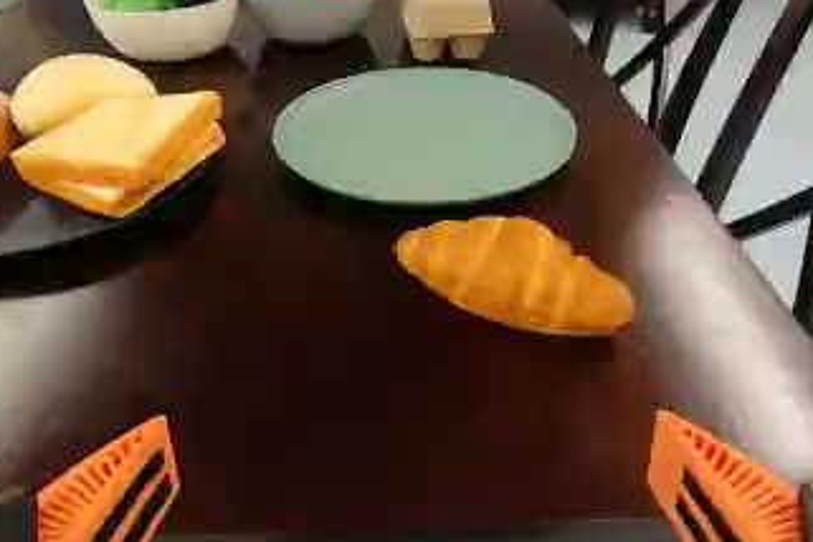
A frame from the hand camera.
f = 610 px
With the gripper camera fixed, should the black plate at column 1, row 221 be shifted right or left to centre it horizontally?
right

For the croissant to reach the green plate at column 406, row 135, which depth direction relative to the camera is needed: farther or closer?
farther

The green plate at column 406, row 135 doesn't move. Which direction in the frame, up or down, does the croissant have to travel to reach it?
up

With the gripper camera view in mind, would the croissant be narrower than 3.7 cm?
No

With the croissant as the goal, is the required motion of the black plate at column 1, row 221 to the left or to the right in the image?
right

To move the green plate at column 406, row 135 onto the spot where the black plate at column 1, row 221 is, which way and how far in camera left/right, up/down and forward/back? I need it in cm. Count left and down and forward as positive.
(+28.6, +8.4, -9.6)

